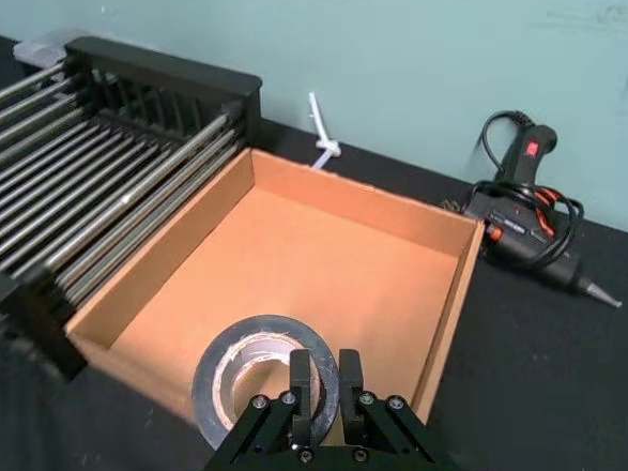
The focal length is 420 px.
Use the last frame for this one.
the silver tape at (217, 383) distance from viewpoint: 7 inches
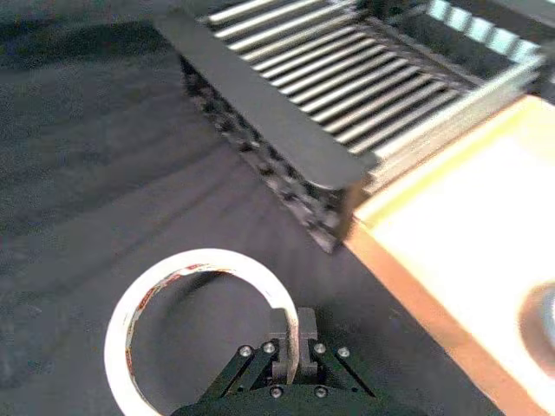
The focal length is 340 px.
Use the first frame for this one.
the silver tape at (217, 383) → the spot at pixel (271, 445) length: 2 inches
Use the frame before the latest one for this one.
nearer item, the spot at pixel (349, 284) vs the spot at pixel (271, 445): the spot at pixel (271, 445)
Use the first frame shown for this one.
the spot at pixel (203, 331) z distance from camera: 11 inches
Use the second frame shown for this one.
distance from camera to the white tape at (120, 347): 7 inches
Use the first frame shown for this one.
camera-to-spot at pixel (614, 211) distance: 14 inches
